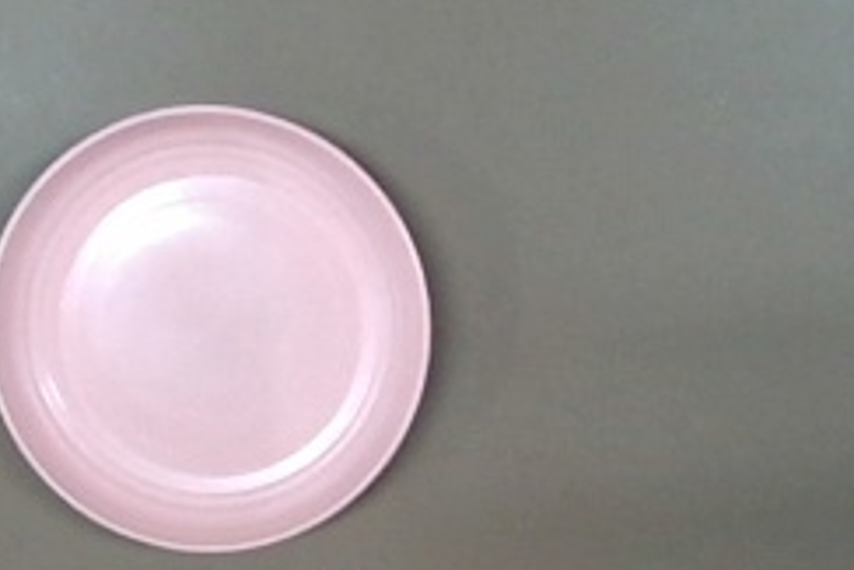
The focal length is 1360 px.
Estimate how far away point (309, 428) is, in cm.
62.7
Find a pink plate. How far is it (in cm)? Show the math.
Location: (204, 302)
Endpoints: (49, 171), (365, 487)
Size in the image = √((365 - 49)² + (487 - 171)²) = 447 px
Actual size ≈ 20.1 cm
Depth = focal length · actual size / size in the image = 1360 · 20.1 / 447 = 61.2 cm
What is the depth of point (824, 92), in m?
0.594
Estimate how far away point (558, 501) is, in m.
0.634
